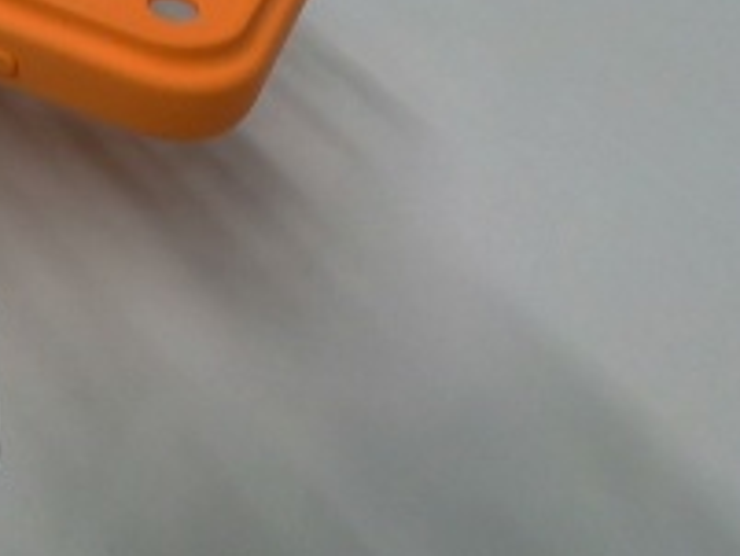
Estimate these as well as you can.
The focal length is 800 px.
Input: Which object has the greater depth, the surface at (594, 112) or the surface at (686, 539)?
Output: In this photo, of the surface at (594, 112) and the surface at (686, 539), the more distant one is the surface at (594, 112).
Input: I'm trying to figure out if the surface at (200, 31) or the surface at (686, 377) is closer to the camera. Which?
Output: Between the surface at (200, 31) and the surface at (686, 377), the one closer to the camera is the surface at (200, 31).
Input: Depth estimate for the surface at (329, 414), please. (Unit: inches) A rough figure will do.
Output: From where the picture was taken, the surface at (329, 414) is about 6 inches away.
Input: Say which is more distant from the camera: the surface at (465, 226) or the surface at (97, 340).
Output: Seen from the camera, of the surface at (465, 226) and the surface at (97, 340) the further one is the surface at (465, 226).
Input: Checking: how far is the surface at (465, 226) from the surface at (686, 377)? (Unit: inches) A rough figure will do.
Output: The estimated distance from the surface at (686, 377) to the surface at (465, 226) is 2 inches.
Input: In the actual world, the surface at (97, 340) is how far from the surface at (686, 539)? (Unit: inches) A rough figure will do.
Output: Measured in 3D, the distance from the surface at (97, 340) to the surface at (686, 539) is 5 inches.
